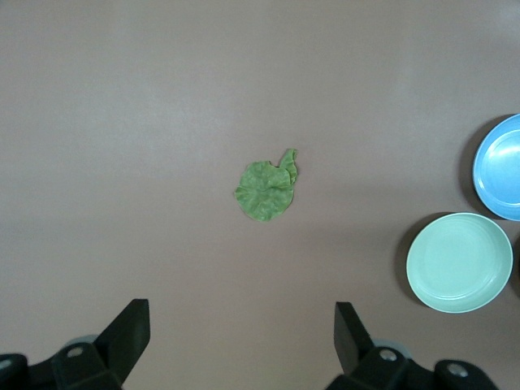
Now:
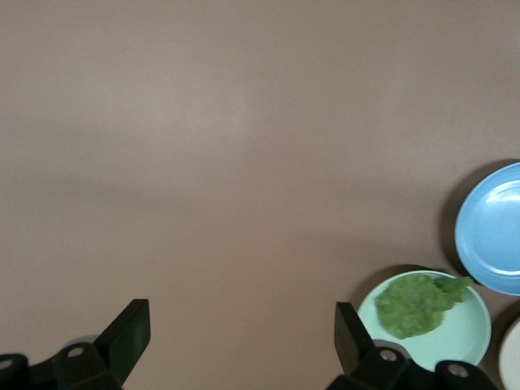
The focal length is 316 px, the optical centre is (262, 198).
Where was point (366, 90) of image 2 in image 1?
[386, 78]
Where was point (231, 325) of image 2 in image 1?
[301, 290]
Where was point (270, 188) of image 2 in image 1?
[320, 168]
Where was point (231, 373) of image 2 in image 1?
[307, 332]
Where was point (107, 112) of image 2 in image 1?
[174, 126]
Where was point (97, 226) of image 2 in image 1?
[175, 224]
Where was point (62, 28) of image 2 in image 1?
[128, 61]
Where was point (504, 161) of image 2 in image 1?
[501, 117]
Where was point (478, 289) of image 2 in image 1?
[498, 222]
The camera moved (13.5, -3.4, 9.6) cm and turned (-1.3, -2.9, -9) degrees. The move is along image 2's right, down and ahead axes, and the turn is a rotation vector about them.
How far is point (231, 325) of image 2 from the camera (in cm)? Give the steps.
Same point in image 1: (301, 290)
Lens distortion: small
Without the rotation = (301, 290) rotated by (1.3, 2.9, 9) degrees = (303, 289)
Parallax in x = 303 - 231 = 72 px
Pixels from centre = 303 - 262 = 41 px
Depth = (focal length * move right - pixels from centre * move ahead) / parallax = (316 * 13.5 - 41 * 9.6) / 72 = (4266 - 393.6) / 72 = 3872.4 / 72 = 53.8 cm
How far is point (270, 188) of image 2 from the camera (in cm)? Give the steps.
Same point in image 1: (320, 168)
Lens distortion: small
Without the rotation = (320, 168) rotated by (1.3, 2.9, 9) degrees = (341, 171)
Parallax in x = 341 - 270 = 71 px
Pixels from centre = 341 - 262 = 79 px
Depth = (focal length * move right - pixels from centre * move ahead) / parallax = (316 * 13.5 - 79 * 9.6) / 71 = (4266 - 758.4) / 71 = 3507.6 / 71 = 49.4 cm
